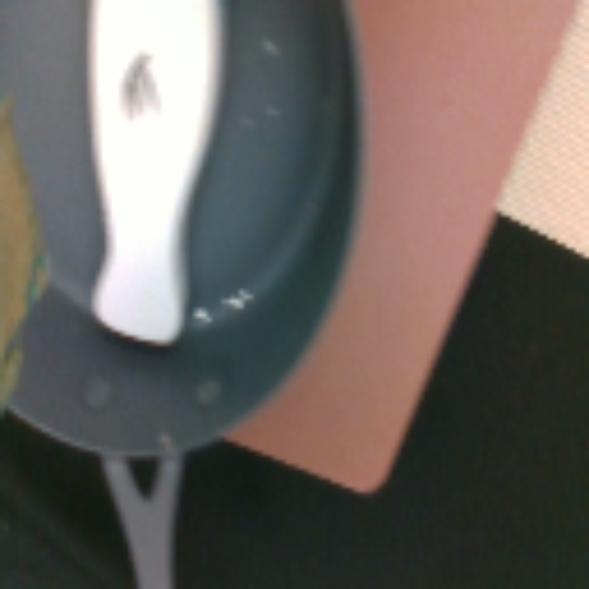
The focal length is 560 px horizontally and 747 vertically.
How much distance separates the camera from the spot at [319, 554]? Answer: The spot at [319, 554] has a depth from the camera of 26.1cm.
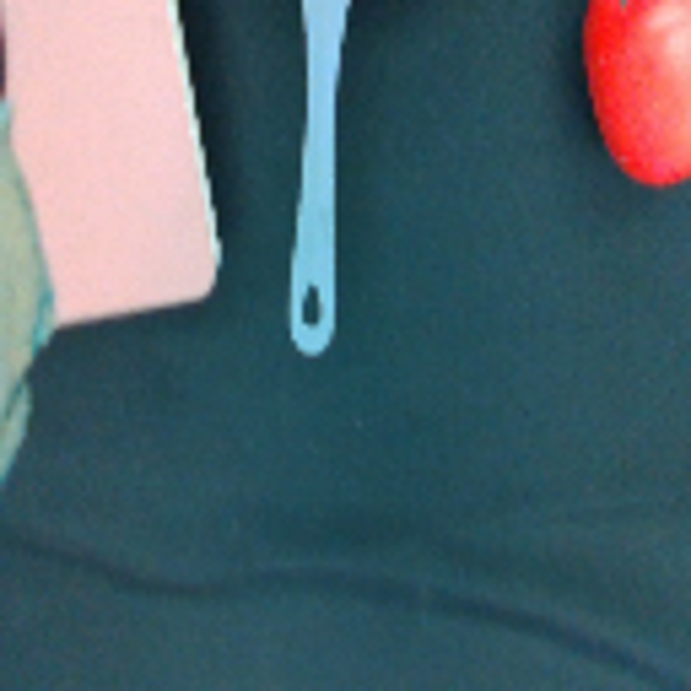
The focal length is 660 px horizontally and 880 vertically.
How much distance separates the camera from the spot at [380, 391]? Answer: The spot at [380, 391] has a depth from the camera of 29.3cm.
